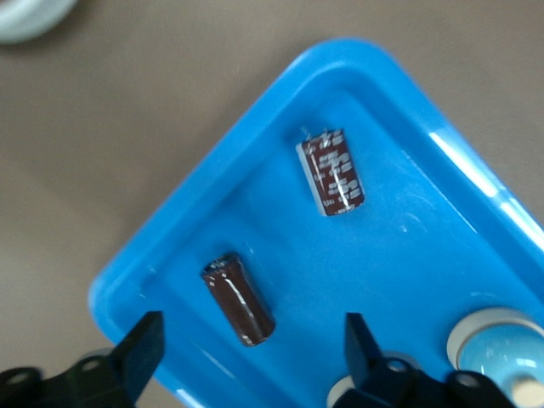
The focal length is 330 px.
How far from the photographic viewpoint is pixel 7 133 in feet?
0.779

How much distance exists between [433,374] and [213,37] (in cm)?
28.5

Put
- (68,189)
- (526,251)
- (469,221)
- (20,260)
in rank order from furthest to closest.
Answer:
(20,260), (68,189), (469,221), (526,251)

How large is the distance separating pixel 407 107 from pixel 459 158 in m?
0.039

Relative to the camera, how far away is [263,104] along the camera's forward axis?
17.9 cm

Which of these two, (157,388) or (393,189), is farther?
(157,388)

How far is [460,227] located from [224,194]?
0.157m

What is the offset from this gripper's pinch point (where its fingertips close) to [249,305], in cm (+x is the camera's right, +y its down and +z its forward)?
(-0.7, 0.4, 5.8)

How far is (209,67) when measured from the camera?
0.208 metres

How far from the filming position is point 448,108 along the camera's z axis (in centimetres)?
19.8

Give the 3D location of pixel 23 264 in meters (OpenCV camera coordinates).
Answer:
(-0.207, 0.047, 0.269)

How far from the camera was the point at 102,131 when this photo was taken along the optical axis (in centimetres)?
22.8

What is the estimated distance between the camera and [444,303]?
0.760ft

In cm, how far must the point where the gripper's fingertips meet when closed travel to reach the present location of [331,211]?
8.0

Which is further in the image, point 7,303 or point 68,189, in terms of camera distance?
point 7,303

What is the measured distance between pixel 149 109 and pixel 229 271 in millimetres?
121

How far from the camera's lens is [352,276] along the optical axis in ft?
0.770

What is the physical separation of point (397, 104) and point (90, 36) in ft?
0.642

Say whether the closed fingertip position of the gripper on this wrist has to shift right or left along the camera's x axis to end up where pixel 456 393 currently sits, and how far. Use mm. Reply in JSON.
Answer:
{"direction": "right", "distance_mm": 62}

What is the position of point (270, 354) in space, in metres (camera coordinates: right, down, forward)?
(-0.003, 0.118, 0.263)

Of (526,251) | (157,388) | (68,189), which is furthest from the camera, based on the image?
(157,388)

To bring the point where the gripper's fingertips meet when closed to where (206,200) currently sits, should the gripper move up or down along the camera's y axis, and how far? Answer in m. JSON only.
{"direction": "up", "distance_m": 0.067}

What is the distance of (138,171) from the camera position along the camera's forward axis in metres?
0.233

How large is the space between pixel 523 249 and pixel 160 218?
21.7 cm

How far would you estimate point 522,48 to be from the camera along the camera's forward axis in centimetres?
18.5

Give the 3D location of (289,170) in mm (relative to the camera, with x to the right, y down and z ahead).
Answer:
(10, -25, 219)
